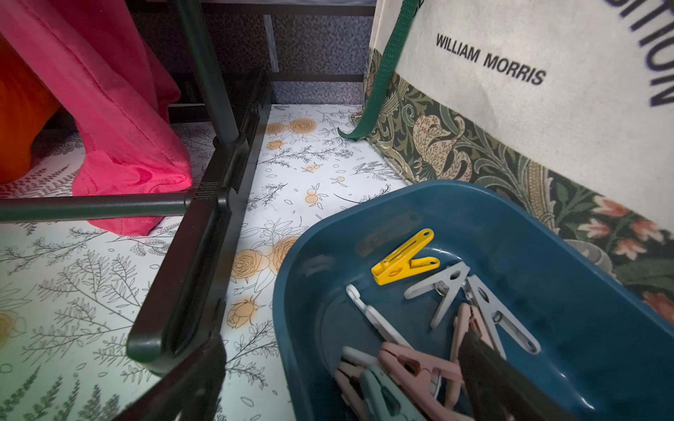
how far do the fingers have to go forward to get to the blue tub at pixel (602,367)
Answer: Approx. 16mm.
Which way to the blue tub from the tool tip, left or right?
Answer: Right.
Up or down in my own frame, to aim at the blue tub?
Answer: Down.
